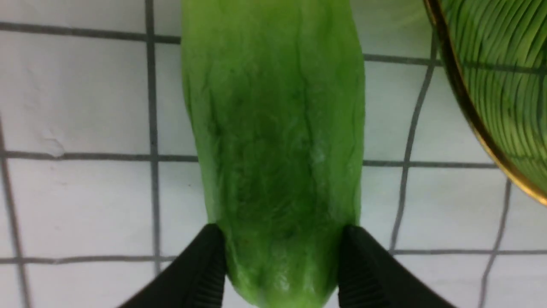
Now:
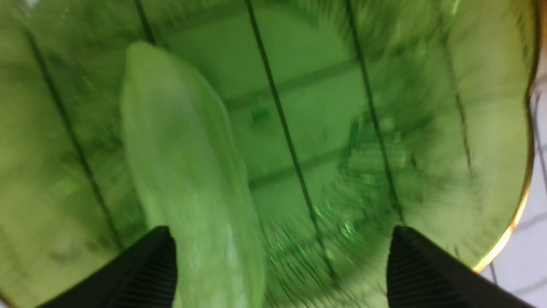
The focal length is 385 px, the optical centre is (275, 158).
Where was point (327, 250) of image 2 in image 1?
out of view
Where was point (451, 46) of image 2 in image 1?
out of view
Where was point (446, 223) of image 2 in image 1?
out of view
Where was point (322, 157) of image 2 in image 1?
out of view
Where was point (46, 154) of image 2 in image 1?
out of view
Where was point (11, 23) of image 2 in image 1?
out of view
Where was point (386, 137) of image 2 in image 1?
out of view
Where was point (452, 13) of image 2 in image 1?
out of view
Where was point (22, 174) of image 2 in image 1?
out of view
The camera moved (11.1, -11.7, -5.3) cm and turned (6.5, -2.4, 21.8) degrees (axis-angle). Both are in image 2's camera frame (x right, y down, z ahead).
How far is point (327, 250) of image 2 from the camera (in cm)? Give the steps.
Same point in image 1: out of view, so can't triangulate
Depth ≈ 21.3 cm
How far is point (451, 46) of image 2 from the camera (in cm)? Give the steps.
Same point in image 1: out of view, so can't triangulate
Depth ≈ 19.9 cm
